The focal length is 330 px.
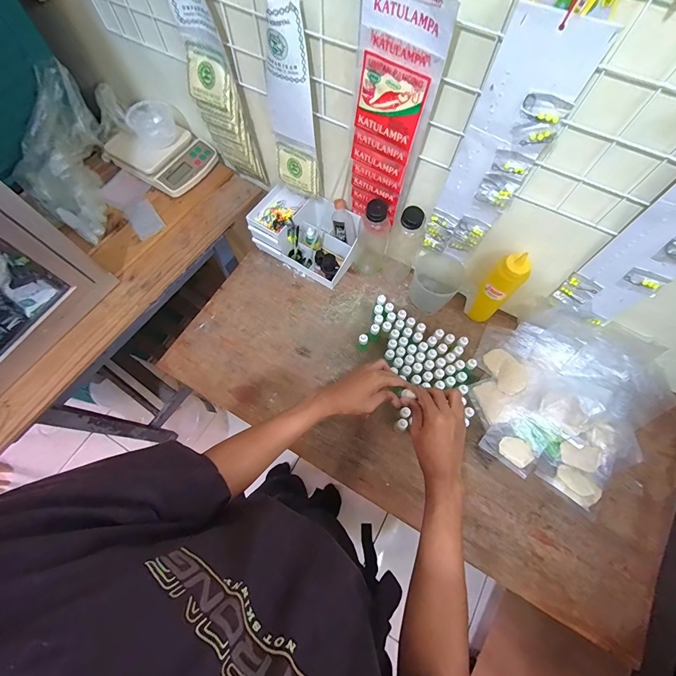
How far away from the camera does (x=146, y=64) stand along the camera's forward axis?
0.69m

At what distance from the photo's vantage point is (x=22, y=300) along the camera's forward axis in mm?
588

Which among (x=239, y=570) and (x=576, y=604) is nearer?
(x=239, y=570)

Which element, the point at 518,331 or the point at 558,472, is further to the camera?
the point at 518,331

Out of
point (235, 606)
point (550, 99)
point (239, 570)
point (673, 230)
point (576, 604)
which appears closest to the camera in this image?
point (235, 606)

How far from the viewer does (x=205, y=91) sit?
59.9cm

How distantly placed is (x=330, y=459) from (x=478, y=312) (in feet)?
1.42

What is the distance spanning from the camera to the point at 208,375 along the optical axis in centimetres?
70.3

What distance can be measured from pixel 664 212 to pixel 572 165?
0.12 m

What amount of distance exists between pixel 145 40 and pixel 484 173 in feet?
2.16

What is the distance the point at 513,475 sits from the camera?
2.052 ft

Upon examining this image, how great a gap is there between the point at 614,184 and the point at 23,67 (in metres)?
1.08

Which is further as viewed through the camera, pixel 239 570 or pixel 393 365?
pixel 393 365

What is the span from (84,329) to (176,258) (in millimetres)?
220

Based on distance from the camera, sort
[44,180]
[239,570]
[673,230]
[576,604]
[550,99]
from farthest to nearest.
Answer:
[44,180], [576,604], [673,230], [550,99], [239,570]

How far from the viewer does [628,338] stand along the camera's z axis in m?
0.60

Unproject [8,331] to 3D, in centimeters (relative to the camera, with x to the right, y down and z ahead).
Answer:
(-57.4, -1.0, 57.8)

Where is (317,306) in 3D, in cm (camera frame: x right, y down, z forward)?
(-4.8, -7.1, 75.4)

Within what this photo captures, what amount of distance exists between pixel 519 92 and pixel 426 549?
21.37 inches

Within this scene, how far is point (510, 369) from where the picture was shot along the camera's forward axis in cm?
68.0

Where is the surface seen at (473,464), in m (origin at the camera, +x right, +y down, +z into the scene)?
(0.257, 0.240, 0.630)

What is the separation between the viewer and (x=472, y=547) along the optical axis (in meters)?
0.58

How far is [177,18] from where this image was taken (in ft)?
1.71
